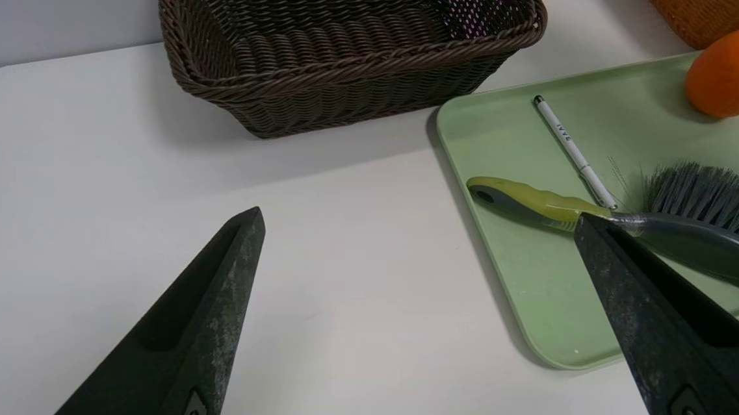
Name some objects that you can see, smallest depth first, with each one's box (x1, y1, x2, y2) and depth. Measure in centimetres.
white pen: [534, 95, 617, 210]; 36.7 cm
dark brown wicker basket: [160, 0, 547, 138]; 41.6 cm

